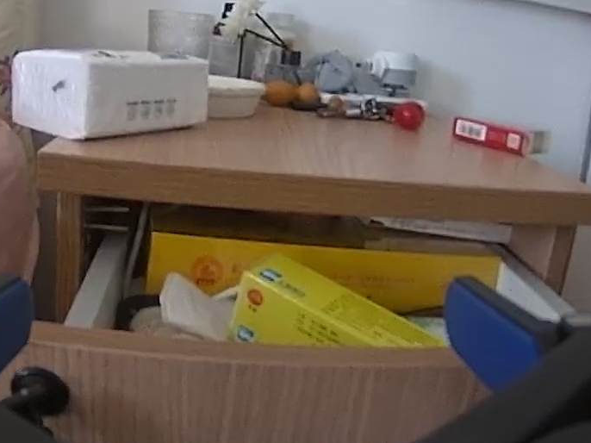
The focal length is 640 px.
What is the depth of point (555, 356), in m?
0.080
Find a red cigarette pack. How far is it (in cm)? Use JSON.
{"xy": [494, 132], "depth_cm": 56.4}
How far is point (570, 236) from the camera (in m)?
0.424
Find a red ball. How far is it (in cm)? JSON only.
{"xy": [410, 116], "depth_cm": 63.6}
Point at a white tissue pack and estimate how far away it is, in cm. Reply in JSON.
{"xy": [112, 92], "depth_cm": 43.5}
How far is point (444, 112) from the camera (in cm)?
88.0
